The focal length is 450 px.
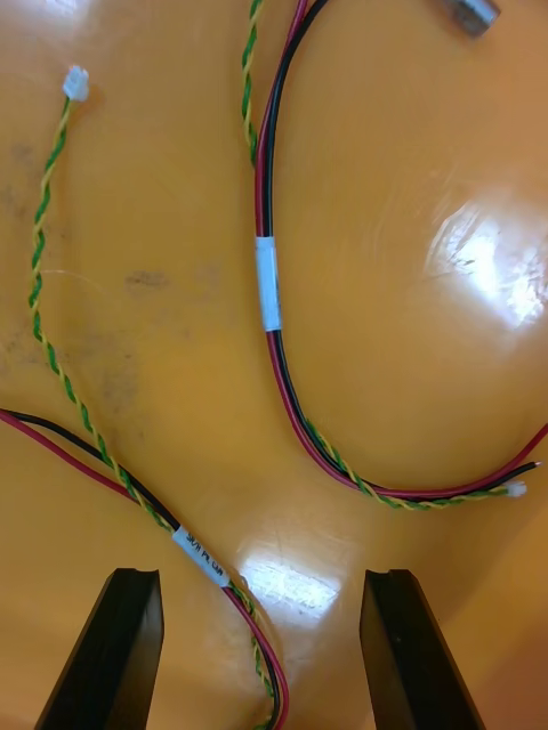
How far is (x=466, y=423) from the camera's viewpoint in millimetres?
129

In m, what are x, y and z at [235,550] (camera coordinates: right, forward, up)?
(-0.009, 0.136, -0.056)

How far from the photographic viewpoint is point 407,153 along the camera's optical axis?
0.349ft

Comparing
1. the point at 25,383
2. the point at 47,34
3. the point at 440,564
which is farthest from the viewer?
the point at 440,564

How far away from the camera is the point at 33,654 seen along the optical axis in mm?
143

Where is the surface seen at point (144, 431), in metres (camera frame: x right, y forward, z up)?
(-0.033, 0.123, -0.018)

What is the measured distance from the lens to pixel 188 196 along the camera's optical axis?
0.106 meters

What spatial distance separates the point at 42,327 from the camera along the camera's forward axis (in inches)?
4.43

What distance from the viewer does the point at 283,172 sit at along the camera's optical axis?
0.106m

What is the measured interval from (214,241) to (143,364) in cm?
3.6

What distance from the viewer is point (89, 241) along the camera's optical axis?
0.107m

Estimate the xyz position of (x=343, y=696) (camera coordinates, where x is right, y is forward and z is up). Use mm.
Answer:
(28, 158, -118)

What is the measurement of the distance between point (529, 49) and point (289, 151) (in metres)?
0.059

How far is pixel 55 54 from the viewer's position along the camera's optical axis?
9.6 centimetres

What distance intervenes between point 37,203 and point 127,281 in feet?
0.087

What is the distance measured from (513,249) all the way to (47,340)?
121 millimetres

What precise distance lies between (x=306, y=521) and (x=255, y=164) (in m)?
0.099

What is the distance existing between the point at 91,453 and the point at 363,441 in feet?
0.247

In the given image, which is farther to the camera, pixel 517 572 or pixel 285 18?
pixel 517 572

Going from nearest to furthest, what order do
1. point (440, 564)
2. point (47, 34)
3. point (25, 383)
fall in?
1. point (47, 34)
2. point (25, 383)
3. point (440, 564)

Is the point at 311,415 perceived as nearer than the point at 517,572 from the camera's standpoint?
Yes

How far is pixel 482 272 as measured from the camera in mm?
116
